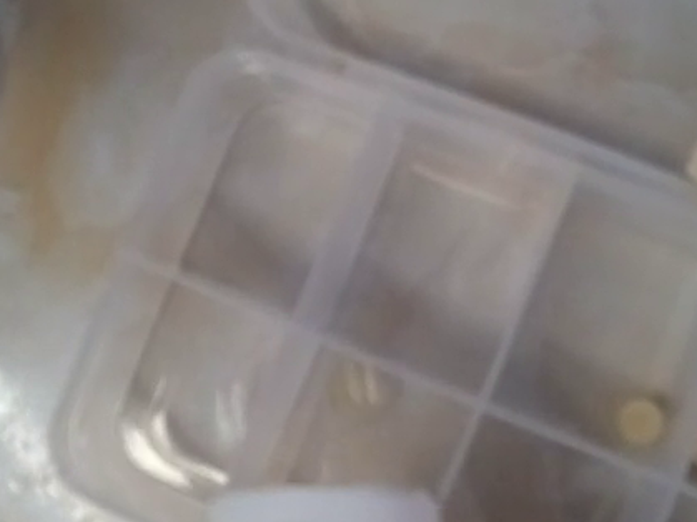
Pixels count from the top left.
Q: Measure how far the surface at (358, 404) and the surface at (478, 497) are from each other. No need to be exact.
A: 2 cm
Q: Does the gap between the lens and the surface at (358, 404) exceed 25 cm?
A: no
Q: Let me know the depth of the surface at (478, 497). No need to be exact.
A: 12 cm
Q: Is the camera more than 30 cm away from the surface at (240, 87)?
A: no
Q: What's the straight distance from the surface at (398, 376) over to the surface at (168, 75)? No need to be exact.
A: 6 cm
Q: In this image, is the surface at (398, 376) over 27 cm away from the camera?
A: no
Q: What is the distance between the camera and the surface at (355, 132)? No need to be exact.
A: 13 cm
